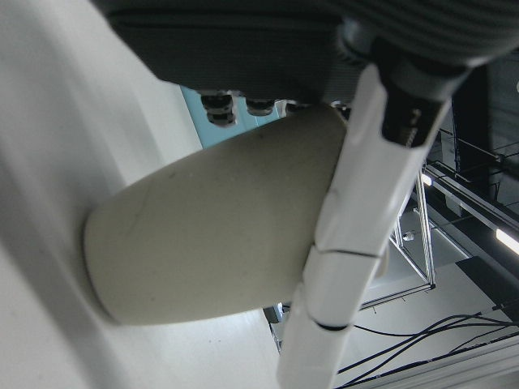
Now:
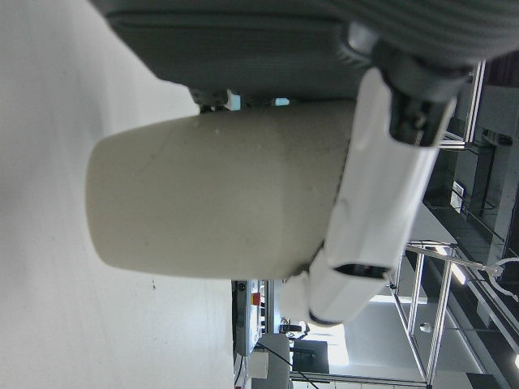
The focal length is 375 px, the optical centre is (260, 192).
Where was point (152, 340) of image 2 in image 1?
[207, 345]
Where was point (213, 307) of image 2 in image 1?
hidden
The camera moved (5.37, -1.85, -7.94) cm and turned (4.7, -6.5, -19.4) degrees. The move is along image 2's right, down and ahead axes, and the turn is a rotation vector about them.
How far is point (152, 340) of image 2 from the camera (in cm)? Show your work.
In image 1: (207, 345)
Lens distortion: small
With the camera's turn undone = (207, 345) rotated by (-4.7, 6.5, 19.4) degrees = (194, 359)
Disparity in x = 194 - 152 = 42 px
Pixels from centre = 194 - 260 = -66 px
Depth = (focal length * move right - pixels from centre * move ahead) / disparity = (375 * 5.37 - (-66) * (-7.94)) / 42 = (2013.75 - 524.04) / 42 = 1489.71 / 42 = 35.5 cm
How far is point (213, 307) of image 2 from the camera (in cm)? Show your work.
In image 1: hidden, so can't triangulate
Depth by eye ≈ 57.6 cm
